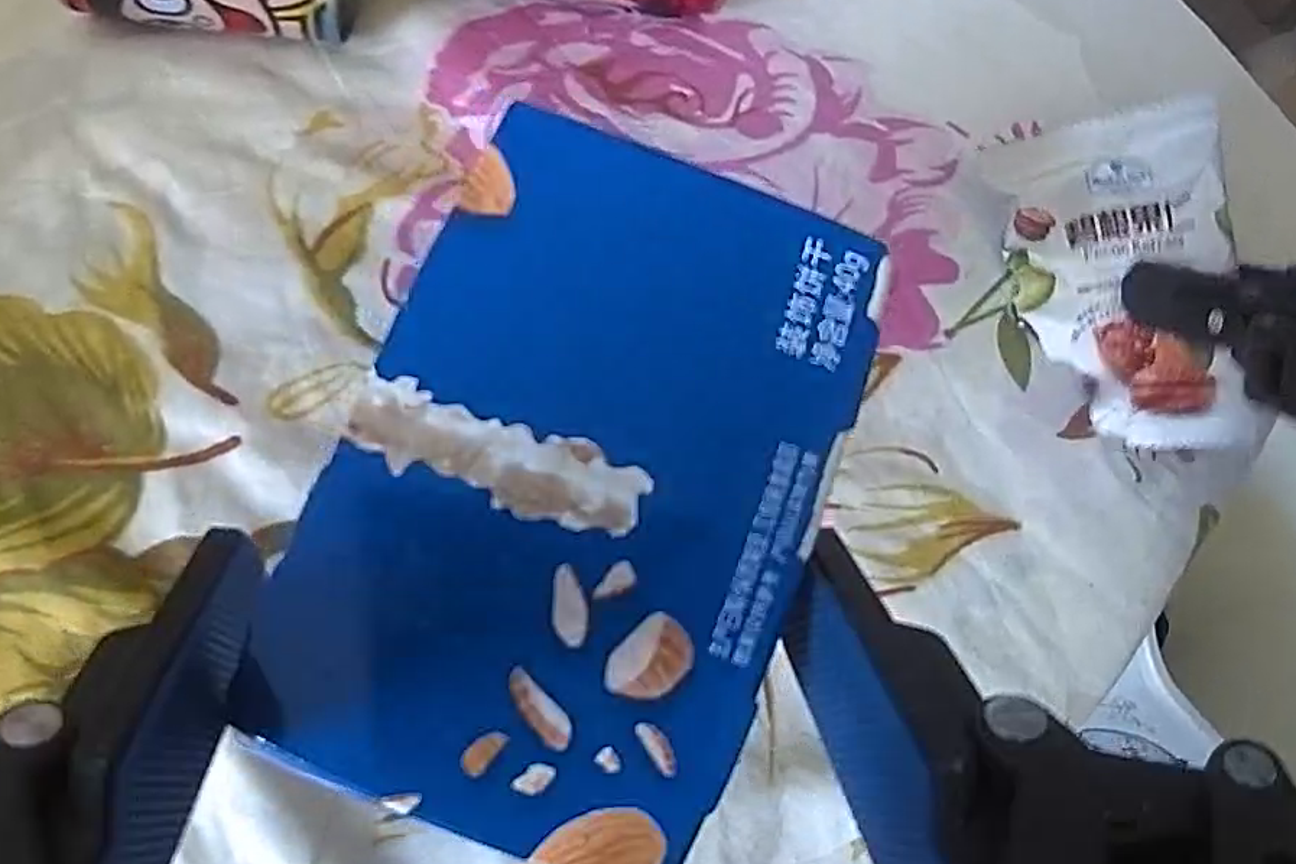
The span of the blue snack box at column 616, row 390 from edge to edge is 56 mm.
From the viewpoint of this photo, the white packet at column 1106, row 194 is 210 mm away.
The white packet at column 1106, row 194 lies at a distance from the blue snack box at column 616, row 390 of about 193 mm.
